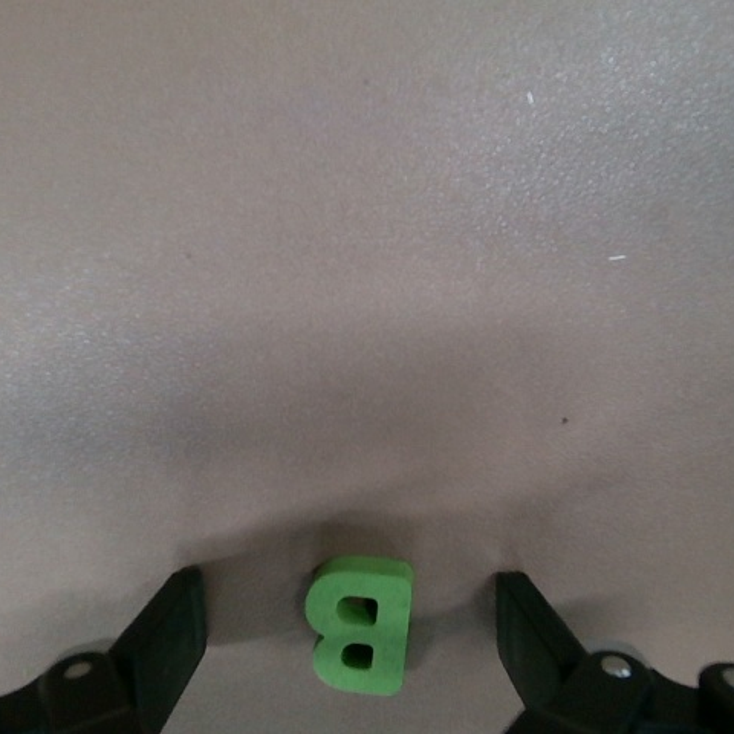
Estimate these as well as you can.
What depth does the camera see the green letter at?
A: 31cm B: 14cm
B
